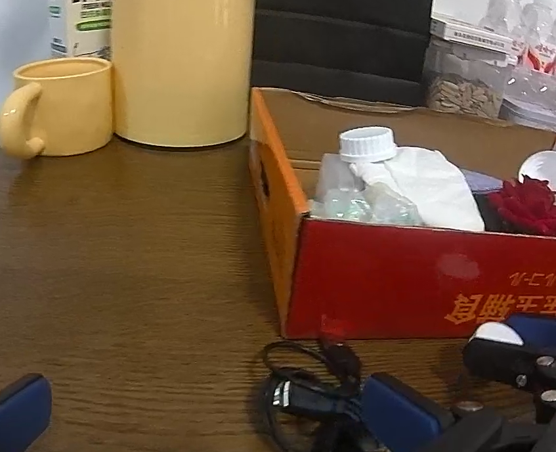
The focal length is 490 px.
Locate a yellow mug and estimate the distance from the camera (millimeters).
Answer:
(60, 105), 395 millimeters

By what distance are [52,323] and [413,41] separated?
0.517m

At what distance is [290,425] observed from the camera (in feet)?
0.648

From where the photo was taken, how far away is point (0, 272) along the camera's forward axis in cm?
26.3

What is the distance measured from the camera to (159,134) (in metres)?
0.445

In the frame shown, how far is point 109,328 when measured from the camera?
237mm

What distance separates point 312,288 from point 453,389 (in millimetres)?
91

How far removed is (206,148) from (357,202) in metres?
0.229

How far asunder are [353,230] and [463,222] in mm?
103

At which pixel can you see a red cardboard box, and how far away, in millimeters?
(459, 284), 237 millimeters

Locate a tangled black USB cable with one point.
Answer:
[309, 403]

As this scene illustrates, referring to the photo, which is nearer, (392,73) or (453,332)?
(453,332)

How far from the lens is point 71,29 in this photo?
46.1 centimetres

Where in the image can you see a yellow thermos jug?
[185, 9]

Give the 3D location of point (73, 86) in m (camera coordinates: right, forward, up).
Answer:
(-0.176, 0.392, 0.126)

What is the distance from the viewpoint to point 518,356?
0.185 m

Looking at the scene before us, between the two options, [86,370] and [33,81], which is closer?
[86,370]

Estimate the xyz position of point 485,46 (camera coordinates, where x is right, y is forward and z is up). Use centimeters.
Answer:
(25.6, 53.0, 21.7)

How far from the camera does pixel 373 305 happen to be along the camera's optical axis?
0.238 metres

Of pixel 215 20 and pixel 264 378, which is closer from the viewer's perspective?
pixel 264 378

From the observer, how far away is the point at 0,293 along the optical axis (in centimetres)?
24.8
